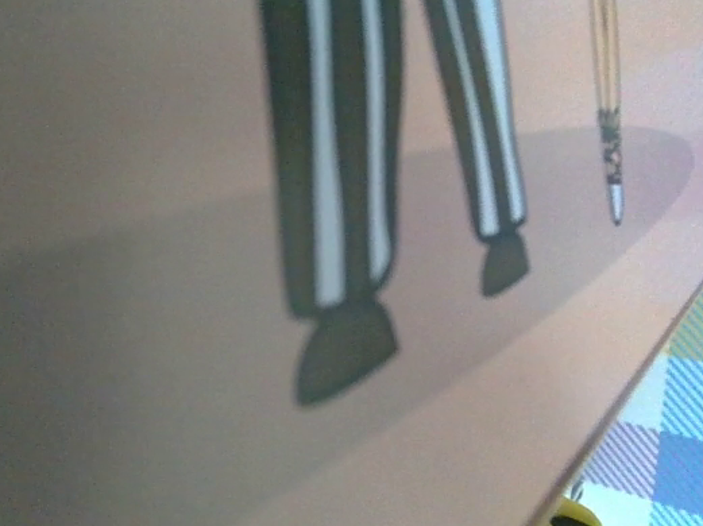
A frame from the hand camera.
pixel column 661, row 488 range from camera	609 mm
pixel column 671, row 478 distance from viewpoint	602 mm
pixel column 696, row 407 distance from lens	578 mm
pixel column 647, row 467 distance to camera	614 mm
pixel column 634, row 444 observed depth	618 mm
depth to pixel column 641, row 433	613 mm
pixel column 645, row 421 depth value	608 mm
